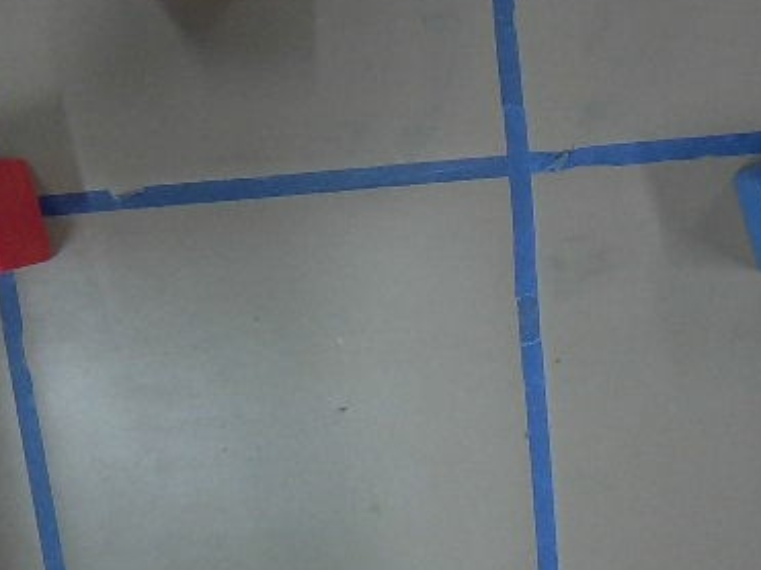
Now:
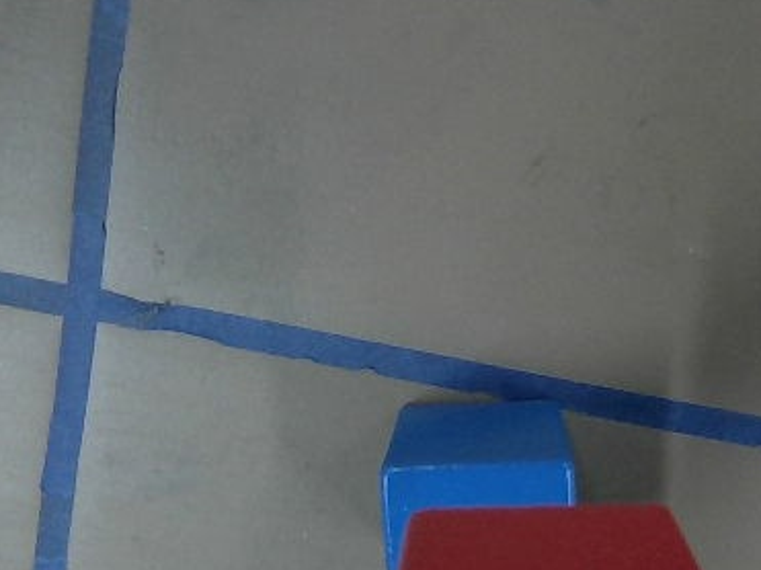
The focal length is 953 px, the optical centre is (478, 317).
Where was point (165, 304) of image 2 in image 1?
[571, 149]
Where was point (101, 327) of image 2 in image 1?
[534, 176]
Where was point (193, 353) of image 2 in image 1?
[595, 177]
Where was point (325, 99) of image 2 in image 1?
out of view
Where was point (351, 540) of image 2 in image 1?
[722, 274]
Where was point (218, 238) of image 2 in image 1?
[595, 97]
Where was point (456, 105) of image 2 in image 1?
out of view
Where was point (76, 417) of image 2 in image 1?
[530, 241]
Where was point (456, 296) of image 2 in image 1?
[752, 90]
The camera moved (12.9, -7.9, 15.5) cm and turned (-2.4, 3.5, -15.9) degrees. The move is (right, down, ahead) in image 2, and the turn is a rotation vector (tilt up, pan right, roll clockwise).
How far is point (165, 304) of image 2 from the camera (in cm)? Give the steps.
Same point in image 1: (571, 149)
Lens distortion: small
Without the rotation = (571, 149) rotated by (2.4, -3.5, 15.9) degrees = (562, 133)
Shift in x = 562 − 165 = 397 px
Pixels from centre = 562 − 478 = 84 px
Depth = (focal length × move right − pixels from centre × move ahead) ÷ shift = (953 × 12.9 − 84 × 15.5) ÷ 397 = (12293.7 − 1302) ÷ 397 = 10991.7 ÷ 397 = 27.7 cm
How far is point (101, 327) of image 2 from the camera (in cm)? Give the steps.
Same point in image 1: (534, 176)
Lens distortion: small
Without the rotation = (534, 176) rotated by (2.4, -3.5, 15.9) degrees = (519, 149)
Shift in x = 519 − 101 = 418 px
Pixels from centre = 519 − 478 = 41 px
Depth = (focal length × move right − pixels from centre × move ahead) ÷ shift = (953 × 12.9 − 41 × 15.5) ÷ 418 = (12293.7 − 635.5) ÷ 418 = 11658.2 ÷ 418 = 27.9 cm
